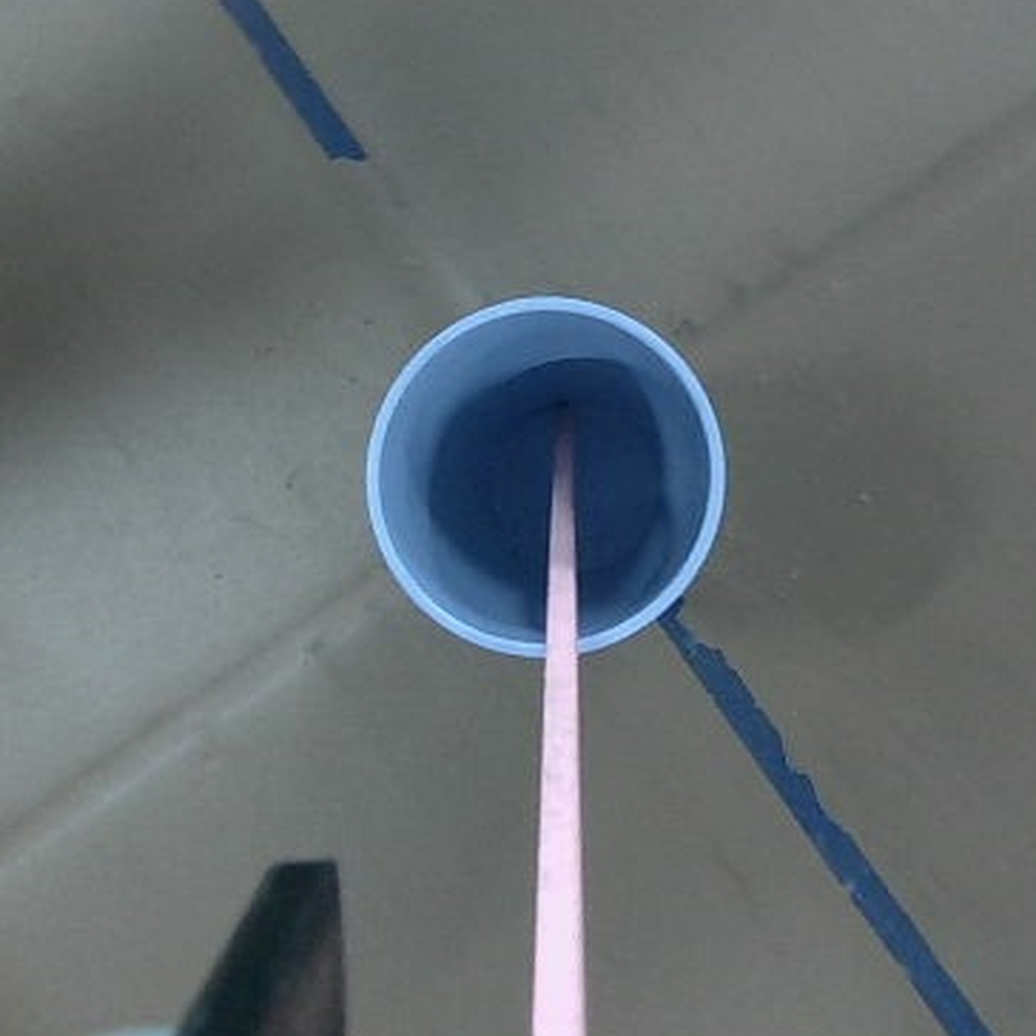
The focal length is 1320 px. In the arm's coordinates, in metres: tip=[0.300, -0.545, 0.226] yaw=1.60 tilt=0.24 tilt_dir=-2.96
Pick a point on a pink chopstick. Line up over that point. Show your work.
Pink chopstick: pixel (562, 1034)
Going straight down, the gripper lands at: (696, 727)
Gap right in the image ≈ -0.023 m
Gap up in the image ≈ -0.028 m
Image right, in the arm's axes = (cos(yaw), sin(yaw)) = (cos(1.60), sin(1.60)) = (-0.029, 1.000)
Image up, in the arm's axes = (-sin(yaw), cos(yaw)) = (-1.000, -0.029)
Move = gap right × image right + gap up × image up = -0.023 × (-0.029, 1.000) + (-0.028) × (-1.000, -0.029) = (0.029, -0.022) m
New position = tip + move = (0.300, -0.545) + (0.029, -0.022) = (0.329, -0.567) m
Distance to move = √(0.029² + (-0.022)²) = 0.036 m
Lined up to begin with (within 0.02 m)? 0.036 ≥ 0.02, so no
